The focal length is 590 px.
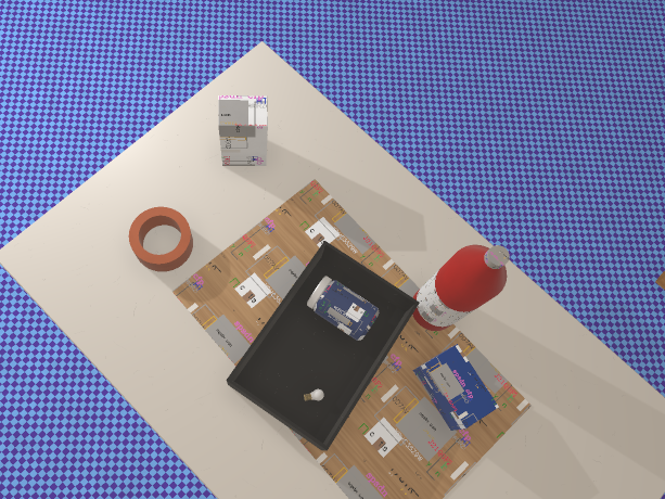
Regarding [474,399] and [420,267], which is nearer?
[474,399]

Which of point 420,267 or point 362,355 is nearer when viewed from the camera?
point 362,355

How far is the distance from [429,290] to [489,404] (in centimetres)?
21.5

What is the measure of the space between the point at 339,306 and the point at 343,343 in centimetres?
8.7

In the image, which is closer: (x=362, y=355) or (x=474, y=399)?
(x=474, y=399)

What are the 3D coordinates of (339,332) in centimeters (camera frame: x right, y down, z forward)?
(1.2, 15.3, 108.8)

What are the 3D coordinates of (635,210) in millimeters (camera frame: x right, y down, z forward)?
(1034, -130, 2106)

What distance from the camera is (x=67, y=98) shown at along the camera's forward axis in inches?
77.92

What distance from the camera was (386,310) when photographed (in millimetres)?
1114

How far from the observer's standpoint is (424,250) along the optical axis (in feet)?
3.838

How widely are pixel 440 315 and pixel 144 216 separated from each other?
0.556 m

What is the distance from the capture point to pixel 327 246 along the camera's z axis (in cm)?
107.0

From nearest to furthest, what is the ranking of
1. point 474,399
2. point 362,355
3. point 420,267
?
point 474,399
point 362,355
point 420,267

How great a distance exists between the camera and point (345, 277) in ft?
3.691

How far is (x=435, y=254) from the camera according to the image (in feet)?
3.837

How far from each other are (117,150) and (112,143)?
0.031 meters

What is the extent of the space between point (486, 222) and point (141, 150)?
124.0 centimetres

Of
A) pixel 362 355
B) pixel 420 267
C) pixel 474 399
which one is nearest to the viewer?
pixel 474 399

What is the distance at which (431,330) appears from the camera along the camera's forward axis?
1113 mm

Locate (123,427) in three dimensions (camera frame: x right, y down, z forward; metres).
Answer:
(-0.601, 0.513, 1.659)

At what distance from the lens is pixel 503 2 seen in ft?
7.668

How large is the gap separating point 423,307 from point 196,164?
520mm

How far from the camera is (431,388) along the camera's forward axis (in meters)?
1.043
